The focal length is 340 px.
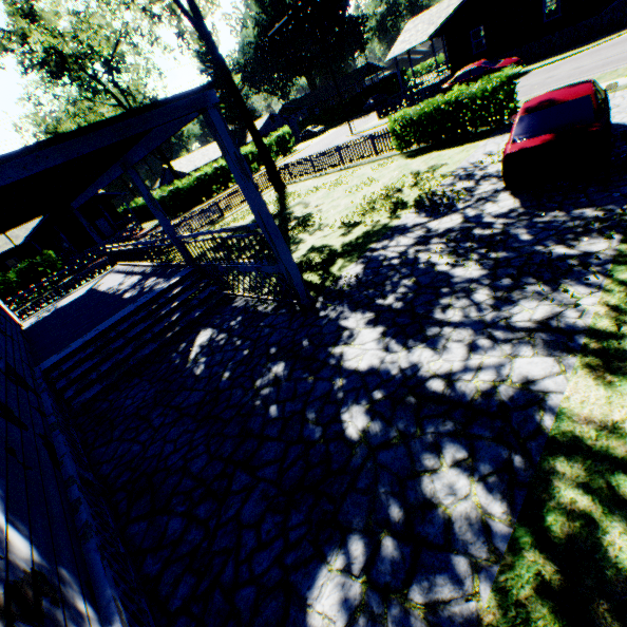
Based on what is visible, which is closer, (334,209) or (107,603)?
(107,603)

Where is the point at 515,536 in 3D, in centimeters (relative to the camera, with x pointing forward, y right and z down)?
(282, 169, 186)

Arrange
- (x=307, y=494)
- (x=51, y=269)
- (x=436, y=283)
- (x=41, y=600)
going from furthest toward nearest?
(x=51, y=269) → (x=436, y=283) → (x=307, y=494) → (x=41, y=600)

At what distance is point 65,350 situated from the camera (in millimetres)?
8648

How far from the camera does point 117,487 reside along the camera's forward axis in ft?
17.5

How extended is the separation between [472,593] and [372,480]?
1.28 m

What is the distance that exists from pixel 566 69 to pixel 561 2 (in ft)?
35.4

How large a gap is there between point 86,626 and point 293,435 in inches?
108

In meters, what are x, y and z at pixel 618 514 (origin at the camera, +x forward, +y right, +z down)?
(2.67, 2.42, 1.59)

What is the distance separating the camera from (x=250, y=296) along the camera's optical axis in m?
9.38

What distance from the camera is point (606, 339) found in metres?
3.94

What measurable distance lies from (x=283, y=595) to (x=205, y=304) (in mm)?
7661

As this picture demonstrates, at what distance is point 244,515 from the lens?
402 cm

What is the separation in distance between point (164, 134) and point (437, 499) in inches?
319

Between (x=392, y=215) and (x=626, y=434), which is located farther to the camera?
(x=392, y=215)

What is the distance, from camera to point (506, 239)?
6578mm

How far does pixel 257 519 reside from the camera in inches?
154

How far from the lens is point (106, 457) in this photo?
611 centimetres

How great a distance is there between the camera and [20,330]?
1250 cm

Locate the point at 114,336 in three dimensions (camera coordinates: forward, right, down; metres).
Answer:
(8.78, -5.14, 0.58)

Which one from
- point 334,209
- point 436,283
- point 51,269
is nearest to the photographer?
point 436,283

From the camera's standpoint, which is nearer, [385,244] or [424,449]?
[424,449]

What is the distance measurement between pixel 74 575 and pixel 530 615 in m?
3.47
